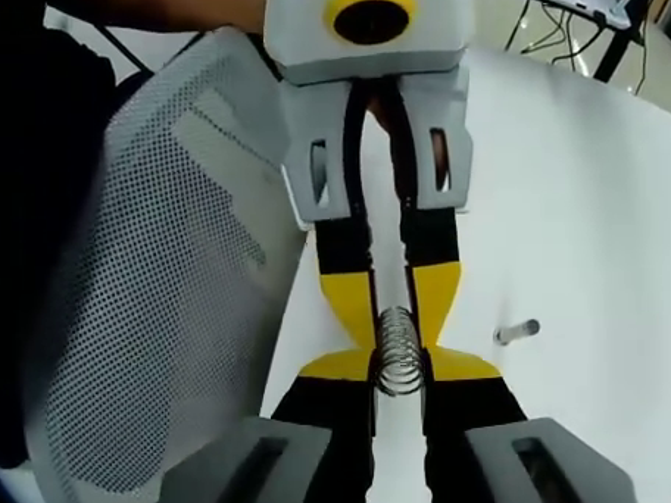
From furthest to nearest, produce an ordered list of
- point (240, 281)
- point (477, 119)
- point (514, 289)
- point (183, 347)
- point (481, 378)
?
point (477, 119), point (240, 281), point (514, 289), point (183, 347), point (481, 378)

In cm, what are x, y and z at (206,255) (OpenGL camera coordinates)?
(-10.5, -0.5, -23.8)

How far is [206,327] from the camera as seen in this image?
240 millimetres

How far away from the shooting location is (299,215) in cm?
13.0

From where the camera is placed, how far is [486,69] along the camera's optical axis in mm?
347

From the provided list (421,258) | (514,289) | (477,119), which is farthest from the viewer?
(477,119)

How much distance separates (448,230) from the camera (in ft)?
0.399

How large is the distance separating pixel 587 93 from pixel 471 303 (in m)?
0.395

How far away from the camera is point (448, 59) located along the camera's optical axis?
99 millimetres

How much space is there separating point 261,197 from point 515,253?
0.243 m

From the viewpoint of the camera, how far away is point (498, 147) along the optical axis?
29.6 centimetres

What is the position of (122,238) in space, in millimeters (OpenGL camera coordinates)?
(-142, 3, -172)

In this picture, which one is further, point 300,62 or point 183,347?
point 183,347

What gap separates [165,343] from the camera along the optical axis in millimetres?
202

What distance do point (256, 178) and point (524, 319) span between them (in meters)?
0.270

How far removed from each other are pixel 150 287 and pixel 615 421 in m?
0.407

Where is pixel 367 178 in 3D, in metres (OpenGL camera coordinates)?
(0.031, 0.072, -0.302)

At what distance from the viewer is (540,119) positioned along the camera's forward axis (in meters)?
0.304

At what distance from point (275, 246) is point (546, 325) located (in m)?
0.267

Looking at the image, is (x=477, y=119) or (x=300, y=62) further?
(x=477, y=119)

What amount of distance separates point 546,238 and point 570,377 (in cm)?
13.7

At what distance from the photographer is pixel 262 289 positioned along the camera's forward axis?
0.987 feet
